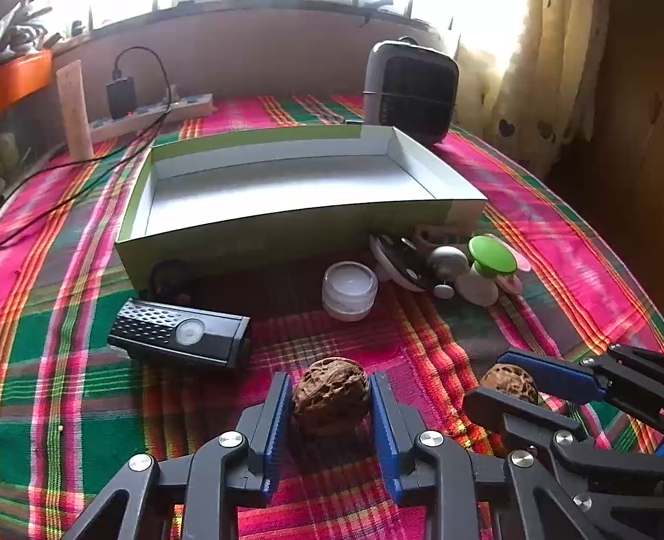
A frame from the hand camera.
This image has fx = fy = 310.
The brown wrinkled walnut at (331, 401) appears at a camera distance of 9.9 cm.
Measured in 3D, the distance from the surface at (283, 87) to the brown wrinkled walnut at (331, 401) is 63.7 cm.
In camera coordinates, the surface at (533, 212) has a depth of 29.0 cm.
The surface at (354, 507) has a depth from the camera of 9.0 cm.
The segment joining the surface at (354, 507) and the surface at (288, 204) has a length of 19.8 cm.
